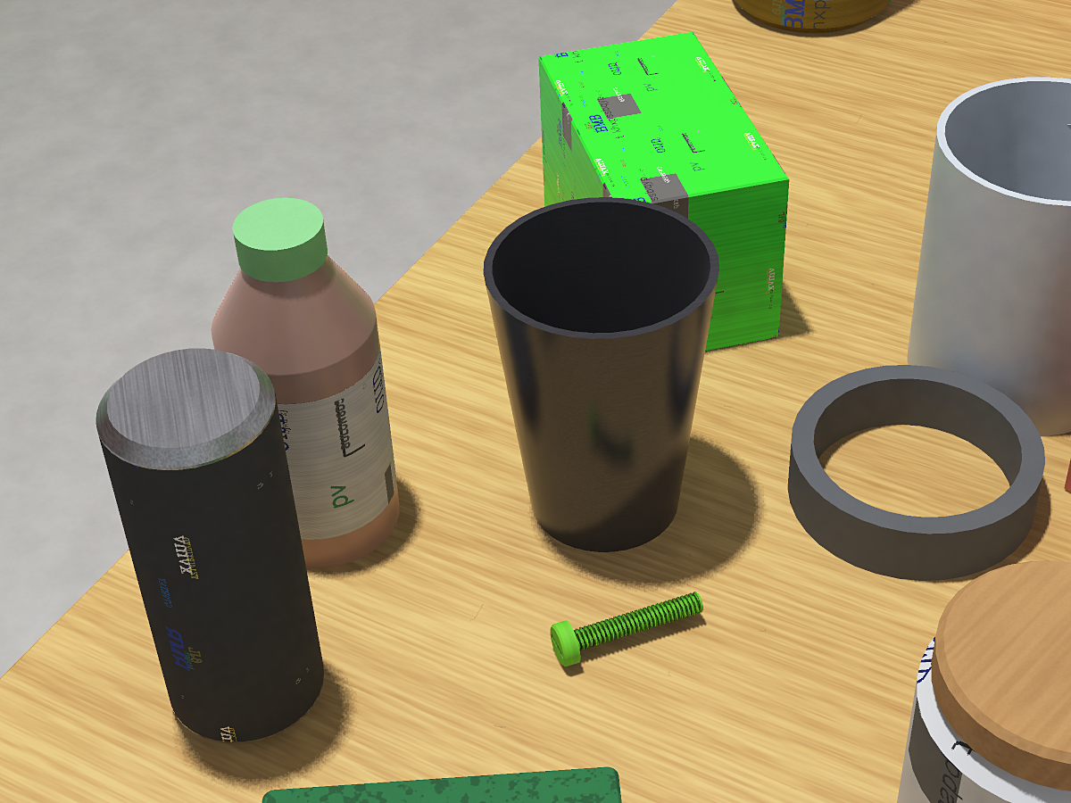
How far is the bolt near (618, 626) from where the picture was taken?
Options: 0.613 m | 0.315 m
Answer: 0.613 m
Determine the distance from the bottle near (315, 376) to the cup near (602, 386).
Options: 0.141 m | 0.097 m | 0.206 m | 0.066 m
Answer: 0.097 m
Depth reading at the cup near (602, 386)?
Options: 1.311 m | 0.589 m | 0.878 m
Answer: 0.589 m
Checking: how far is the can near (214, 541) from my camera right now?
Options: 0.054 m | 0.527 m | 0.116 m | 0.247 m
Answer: 0.527 m
